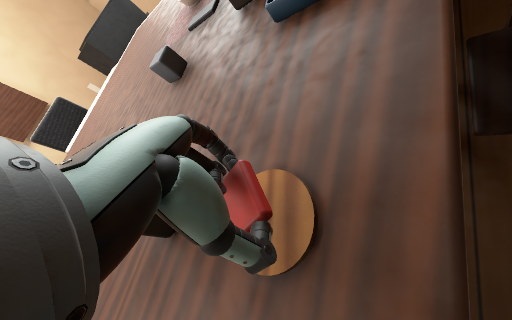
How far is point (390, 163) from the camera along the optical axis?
13.9cm

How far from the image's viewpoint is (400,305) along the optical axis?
0.360ft

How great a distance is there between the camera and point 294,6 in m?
0.274

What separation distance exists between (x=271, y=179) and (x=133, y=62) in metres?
1.242

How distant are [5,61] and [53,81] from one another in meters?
0.513

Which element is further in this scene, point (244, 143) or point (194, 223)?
point (244, 143)

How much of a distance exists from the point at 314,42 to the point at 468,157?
827mm

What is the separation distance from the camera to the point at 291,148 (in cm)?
19.7

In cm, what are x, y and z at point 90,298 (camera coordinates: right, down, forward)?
(-3.5, 3.0, 4.3)

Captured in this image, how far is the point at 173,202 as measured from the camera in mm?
73

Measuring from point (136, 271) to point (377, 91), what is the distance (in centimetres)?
36.3

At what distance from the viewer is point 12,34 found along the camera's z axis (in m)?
2.960

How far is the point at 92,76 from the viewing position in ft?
12.020

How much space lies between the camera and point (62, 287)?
0.114 feet

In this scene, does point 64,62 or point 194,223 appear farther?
point 64,62

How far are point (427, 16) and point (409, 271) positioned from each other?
195 mm

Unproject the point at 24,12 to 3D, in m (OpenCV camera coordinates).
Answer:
(-3.532, -2.250, 3.048)

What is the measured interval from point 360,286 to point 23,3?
5.249 metres

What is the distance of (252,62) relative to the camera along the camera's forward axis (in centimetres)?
30.7

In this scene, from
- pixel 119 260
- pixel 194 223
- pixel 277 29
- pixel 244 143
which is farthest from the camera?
pixel 277 29

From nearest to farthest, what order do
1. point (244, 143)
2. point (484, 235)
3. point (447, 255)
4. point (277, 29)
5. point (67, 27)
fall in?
point (447, 255) → point (244, 143) → point (277, 29) → point (484, 235) → point (67, 27)

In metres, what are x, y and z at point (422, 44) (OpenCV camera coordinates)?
(0.131, -0.091, 0.157)

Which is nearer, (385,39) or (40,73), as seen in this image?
(385,39)
